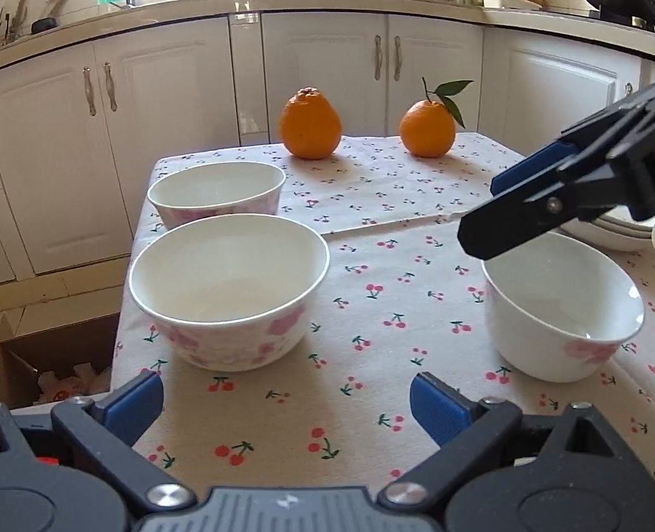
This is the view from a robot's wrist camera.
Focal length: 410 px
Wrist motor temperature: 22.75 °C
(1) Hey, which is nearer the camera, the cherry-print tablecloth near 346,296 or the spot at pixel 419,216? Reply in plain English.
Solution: Of the cherry-print tablecloth near 346,296 and the spot at pixel 419,216, the shallower in depth is the cherry-print tablecloth near 346,296.
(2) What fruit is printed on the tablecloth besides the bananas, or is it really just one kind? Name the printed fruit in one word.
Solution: Cherries
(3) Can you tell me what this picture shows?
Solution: A gripper is held over a table with a cherry-print cloth, white and pink bowls and two orange fruits, with white kitchen cabinets behind.
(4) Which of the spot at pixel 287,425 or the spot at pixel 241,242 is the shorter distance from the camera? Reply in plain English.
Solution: Between the spot at pixel 287,425 and the spot at pixel 241,242, the one closer to the camera is the spot at pixel 287,425.
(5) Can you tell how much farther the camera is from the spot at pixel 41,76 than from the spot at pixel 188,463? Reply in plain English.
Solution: Relative to the camera, the spot at pixel 41,76 is deeper than the spot at pixel 188,463 by 0.642 m.
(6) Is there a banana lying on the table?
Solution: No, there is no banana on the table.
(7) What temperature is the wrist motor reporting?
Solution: 22.75 °C
